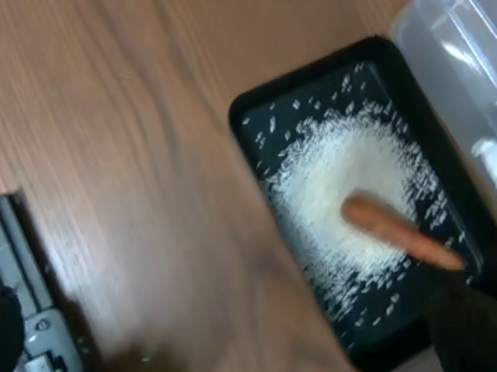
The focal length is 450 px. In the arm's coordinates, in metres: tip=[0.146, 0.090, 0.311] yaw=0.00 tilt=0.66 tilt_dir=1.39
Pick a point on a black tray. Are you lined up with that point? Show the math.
Black tray: at (381, 345)
Where the gripper would land if lowered vertically: (173, 252)
Gap right in the image ≈ 0.192 m
Gap up in the image ≈ -0.084 m
Image right, in the arm's axes = (cos(yaw), sin(yaw)) = (cos(0.00), sin(0.00)) = (1.000, 0.000)
Image up, in the arm's axes = (-sin(yaw), cos(yaw)) = (0.000, 1.000)
Move = gap right * image right + gap up * image up = 0.192 * (1.000, 0.000) + (-0.084) * (0.000, 1.000) = (0.192, -0.084) m
New position = tip + move = (0.146, 0.090) + (0.192, -0.084) = (0.338, 0.006) m
Length of the move = sqrt(0.192^2 + (-0.084)^2) = 0.210 m
Lined up (within 0.02 m)? 0.210 >= 0.02, so no
